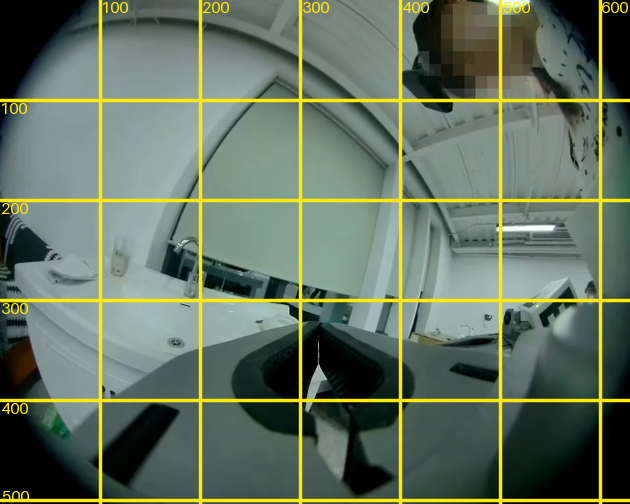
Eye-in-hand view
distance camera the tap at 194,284 approx. 0.50 m
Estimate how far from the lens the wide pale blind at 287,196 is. approx. 1.00 m
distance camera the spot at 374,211 approx. 1.51 m
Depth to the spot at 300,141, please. approx. 1.04 m
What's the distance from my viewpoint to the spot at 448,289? approx. 2.87 m
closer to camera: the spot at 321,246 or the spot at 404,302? the spot at 321,246
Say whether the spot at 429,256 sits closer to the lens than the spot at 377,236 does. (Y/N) N
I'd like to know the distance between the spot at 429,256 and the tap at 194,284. approx. 3.31 m
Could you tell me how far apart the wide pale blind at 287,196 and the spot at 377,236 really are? approx. 1.00 m
